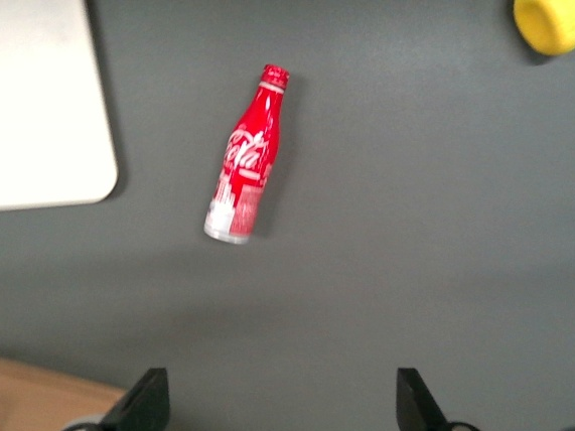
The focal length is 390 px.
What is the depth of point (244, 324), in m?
0.495
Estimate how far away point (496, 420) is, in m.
0.532
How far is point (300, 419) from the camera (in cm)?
53.0
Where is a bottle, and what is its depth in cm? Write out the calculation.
Pixel: (252, 148)
Edges: (224, 241), (276, 65)
Span in the image = √((276 - 224)² + (241 - 65)²) = 184 px
Physical span ≈ 18.8 cm
Depth = focal length · physical span / span in the image = 390 · 18.8 / 184 = 39.8 cm
